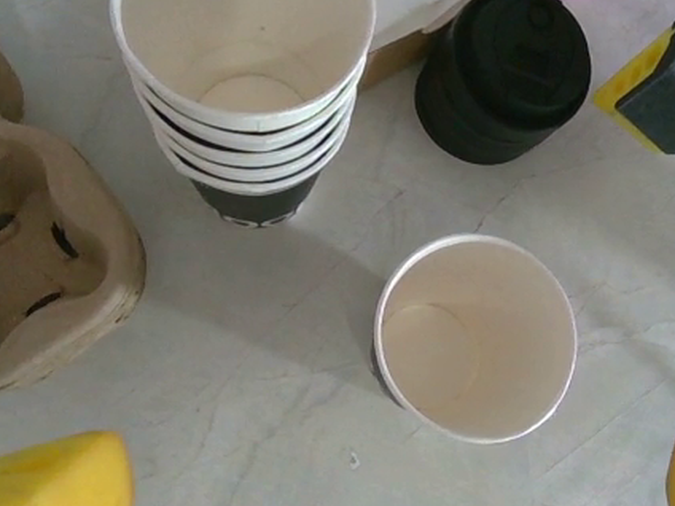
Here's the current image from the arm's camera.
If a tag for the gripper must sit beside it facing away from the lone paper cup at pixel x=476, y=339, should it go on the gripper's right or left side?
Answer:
Left
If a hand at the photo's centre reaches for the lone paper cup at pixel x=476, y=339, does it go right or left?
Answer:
Right
